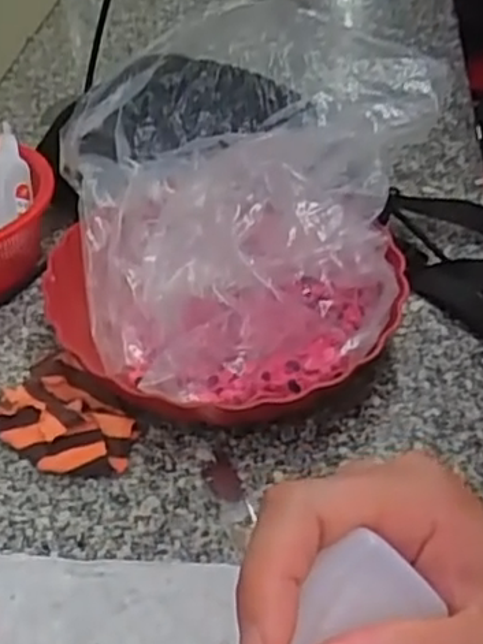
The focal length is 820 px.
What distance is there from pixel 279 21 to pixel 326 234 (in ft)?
0.800

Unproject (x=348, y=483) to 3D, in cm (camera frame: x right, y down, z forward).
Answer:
(2.7, 4.1, 21.0)

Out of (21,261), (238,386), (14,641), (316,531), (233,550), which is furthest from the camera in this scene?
(21,261)

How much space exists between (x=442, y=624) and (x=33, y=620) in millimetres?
300

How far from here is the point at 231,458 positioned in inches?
20.46

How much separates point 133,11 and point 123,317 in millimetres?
597

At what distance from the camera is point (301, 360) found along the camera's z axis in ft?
1.750

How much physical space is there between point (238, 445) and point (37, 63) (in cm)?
59.9

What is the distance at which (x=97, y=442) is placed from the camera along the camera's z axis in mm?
509

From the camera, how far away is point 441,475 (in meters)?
0.220

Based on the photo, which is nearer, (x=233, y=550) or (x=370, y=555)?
(x=370, y=555)

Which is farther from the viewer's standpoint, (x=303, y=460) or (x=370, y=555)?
(x=303, y=460)

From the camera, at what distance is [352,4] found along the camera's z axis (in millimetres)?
1025

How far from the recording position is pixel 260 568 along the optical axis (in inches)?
7.68

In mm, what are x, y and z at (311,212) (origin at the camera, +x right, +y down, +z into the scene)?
(43, -68, 527)

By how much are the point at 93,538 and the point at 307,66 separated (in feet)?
1.394

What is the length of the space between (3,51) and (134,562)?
1.270 metres

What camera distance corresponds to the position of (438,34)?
96.0 centimetres

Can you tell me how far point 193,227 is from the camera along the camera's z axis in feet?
1.853

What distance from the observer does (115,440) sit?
51.4 centimetres

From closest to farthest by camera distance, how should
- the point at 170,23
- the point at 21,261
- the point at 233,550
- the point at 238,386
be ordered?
the point at 233,550, the point at 238,386, the point at 21,261, the point at 170,23

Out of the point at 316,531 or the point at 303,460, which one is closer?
the point at 316,531

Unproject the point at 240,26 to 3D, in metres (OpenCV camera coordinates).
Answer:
(-0.002, -0.238, 0.684)
